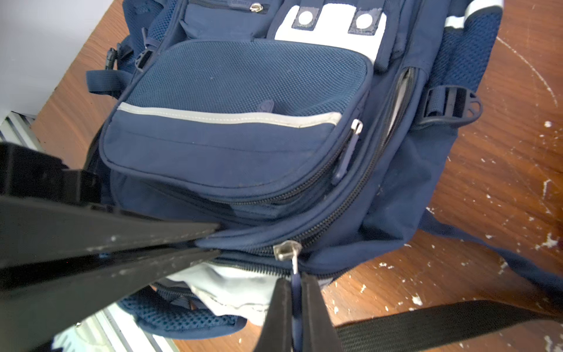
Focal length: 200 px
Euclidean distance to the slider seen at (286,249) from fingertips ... 0.016 m
